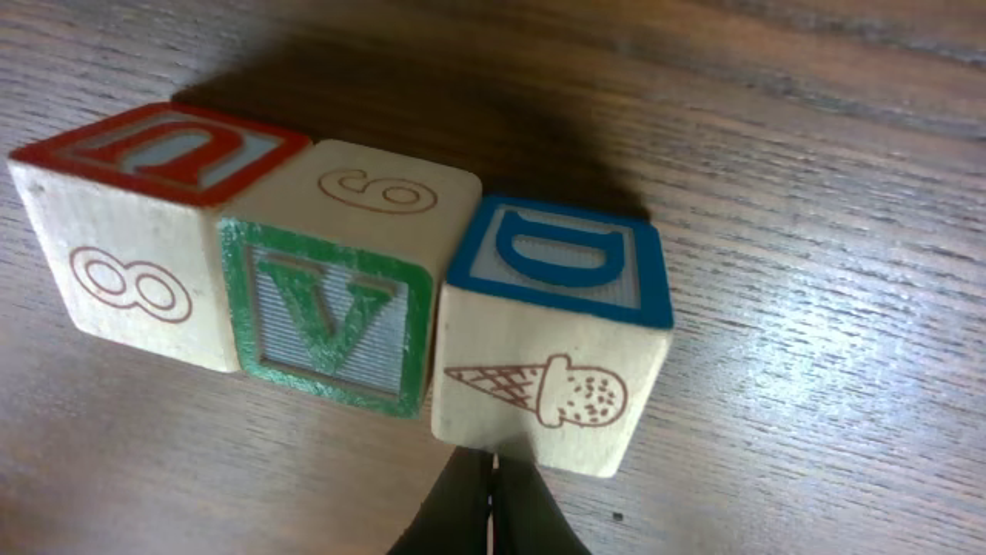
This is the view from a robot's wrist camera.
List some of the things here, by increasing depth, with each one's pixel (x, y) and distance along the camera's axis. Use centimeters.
- wooden alphabet block: [555, 324], 6.0 cm
- wooden alphabet block: [335, 261], 6.2 cm
- wooden alphabet block: [122, 208], 6.4 cm

